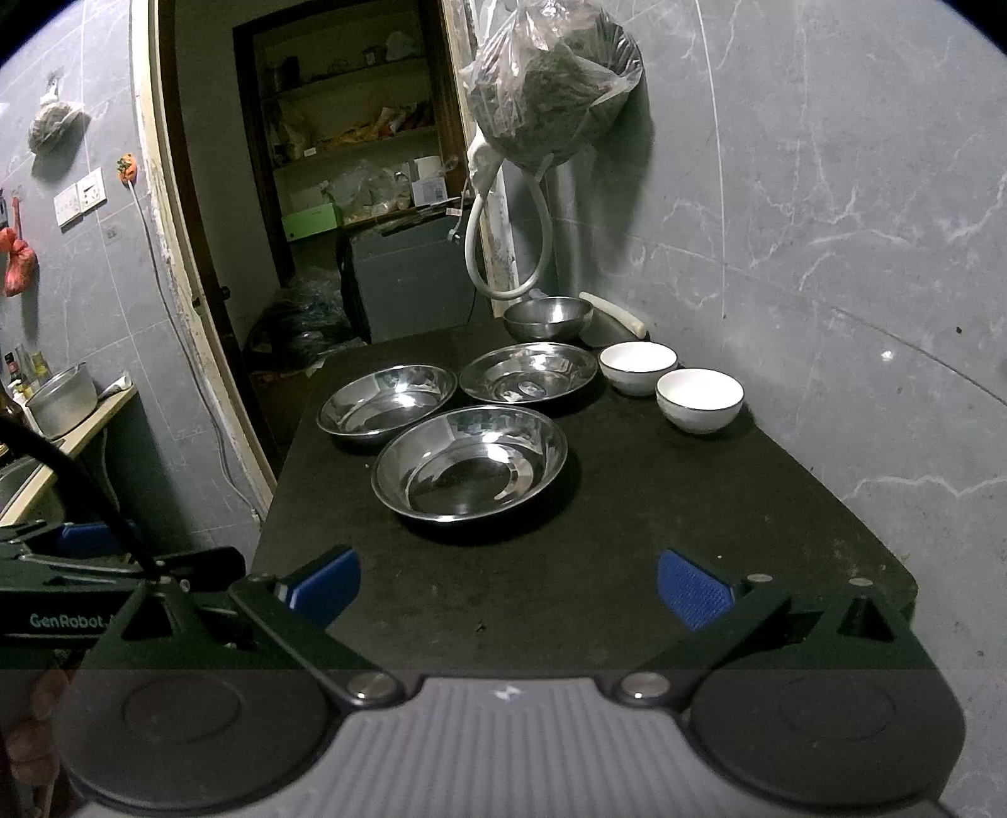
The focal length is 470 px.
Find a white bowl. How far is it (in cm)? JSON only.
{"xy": [693, 410], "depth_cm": 39.7}
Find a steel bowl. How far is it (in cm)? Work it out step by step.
Location: (477, 461)
Endpoints: (373, 488), (565, 439)
Apparent size = √((565 - 373)² + (488 - 439)²) = 198 px
Real size ≈ 16.7 cm
Depth = focal length · real size / apparent size = 470 · 16.7 / 198 = 39.6 cm
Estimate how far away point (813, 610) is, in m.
0.071
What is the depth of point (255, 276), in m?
1.848
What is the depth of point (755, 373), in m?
0.417
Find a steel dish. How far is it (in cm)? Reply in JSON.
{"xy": [522, 373], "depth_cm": 58.2}
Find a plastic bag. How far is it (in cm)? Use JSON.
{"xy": [554, 75], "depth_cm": 41.9}
